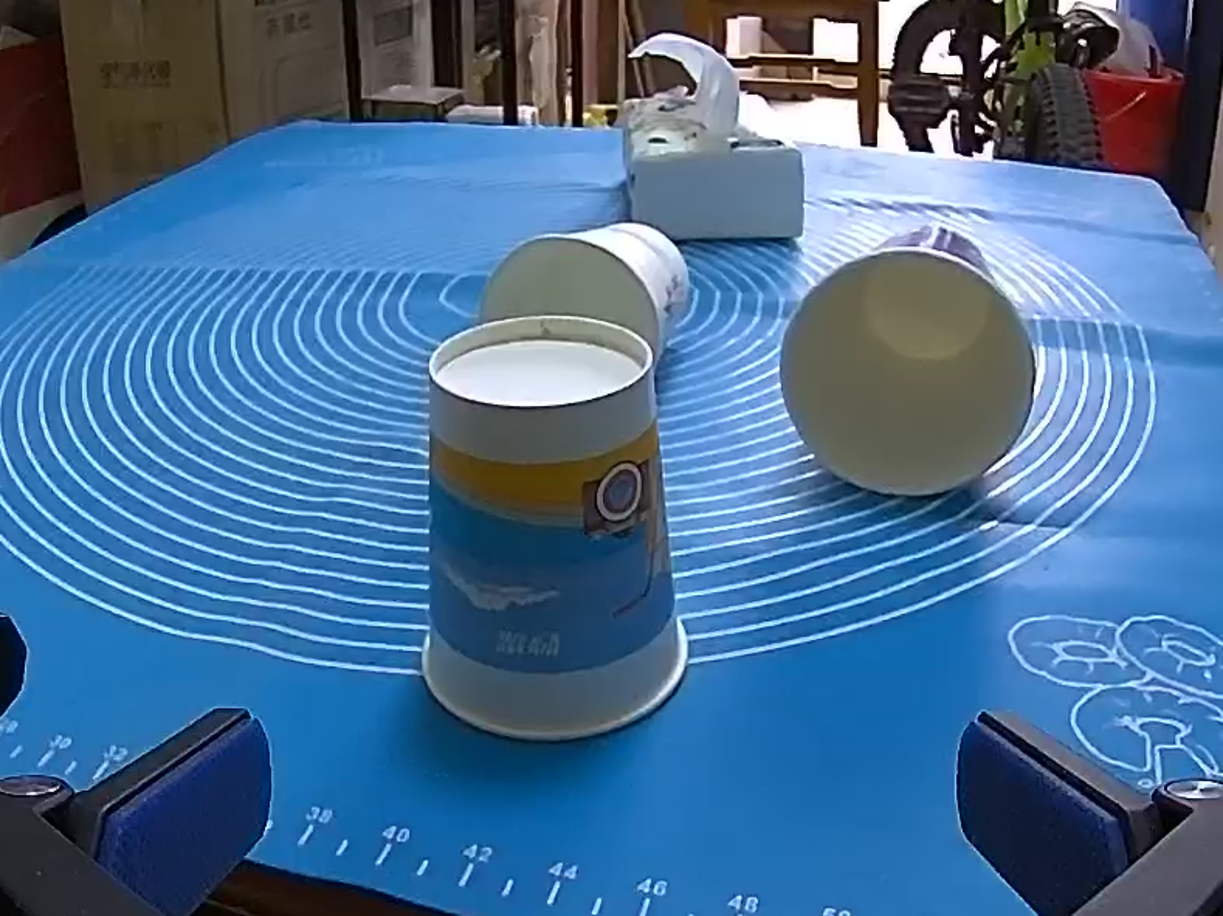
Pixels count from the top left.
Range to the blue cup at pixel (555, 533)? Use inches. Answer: 9.8 inches
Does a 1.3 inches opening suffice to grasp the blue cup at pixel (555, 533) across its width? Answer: nope
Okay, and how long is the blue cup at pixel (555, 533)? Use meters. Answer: 0.101 meters
